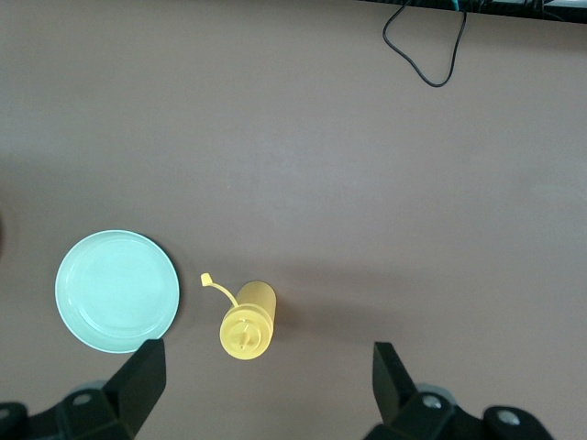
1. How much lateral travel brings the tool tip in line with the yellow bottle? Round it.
left: 4 cm
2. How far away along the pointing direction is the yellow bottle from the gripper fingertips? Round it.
24 cm
